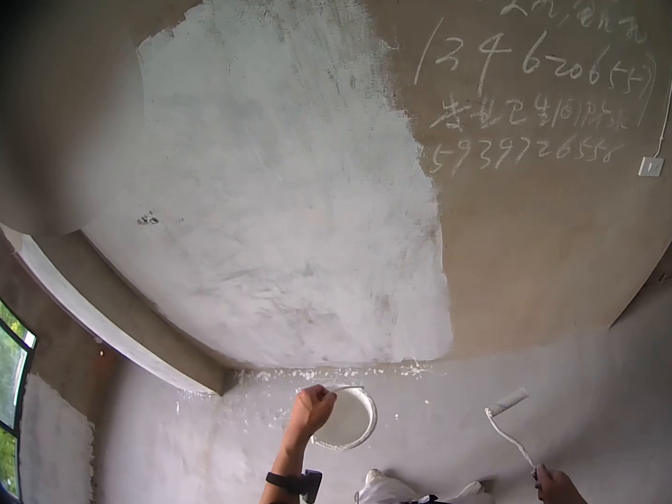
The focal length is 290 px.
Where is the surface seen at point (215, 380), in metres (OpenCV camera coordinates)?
(-0.887, 0.881, 1.768)

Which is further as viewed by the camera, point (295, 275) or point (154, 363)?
point (154, 363)

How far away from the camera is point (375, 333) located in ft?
4.30

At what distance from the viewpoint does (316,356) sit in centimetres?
157.5

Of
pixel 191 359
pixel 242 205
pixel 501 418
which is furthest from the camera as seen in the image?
pixel 191 359

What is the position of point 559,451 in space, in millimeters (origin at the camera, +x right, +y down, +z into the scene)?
(1095, 1028, 853)

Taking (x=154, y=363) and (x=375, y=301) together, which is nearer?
(x=375, y=301)

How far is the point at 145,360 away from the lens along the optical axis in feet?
4.61

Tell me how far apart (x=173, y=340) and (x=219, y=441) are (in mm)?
773

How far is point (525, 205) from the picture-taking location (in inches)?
28.84

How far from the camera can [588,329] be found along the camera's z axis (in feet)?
3.93

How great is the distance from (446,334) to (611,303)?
106.6cm

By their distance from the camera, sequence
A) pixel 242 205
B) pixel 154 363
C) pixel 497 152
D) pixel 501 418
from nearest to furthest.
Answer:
pixel 497 152 < pixel 242 205 < pixel 501 418 < pixel 154 363

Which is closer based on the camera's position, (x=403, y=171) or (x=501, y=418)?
(x=403, y=171)

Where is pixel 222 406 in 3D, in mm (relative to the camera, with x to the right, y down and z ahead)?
(-870, 1080, 1749)

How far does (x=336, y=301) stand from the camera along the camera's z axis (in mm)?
1146

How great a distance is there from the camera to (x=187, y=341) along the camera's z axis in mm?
1598

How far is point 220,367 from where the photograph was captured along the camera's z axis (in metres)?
1.79

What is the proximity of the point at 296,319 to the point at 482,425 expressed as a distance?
1.16 meters

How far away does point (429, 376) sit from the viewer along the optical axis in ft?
4.97

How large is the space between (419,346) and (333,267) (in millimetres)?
763

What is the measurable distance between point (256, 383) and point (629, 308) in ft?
8.64

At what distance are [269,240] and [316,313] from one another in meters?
0.45
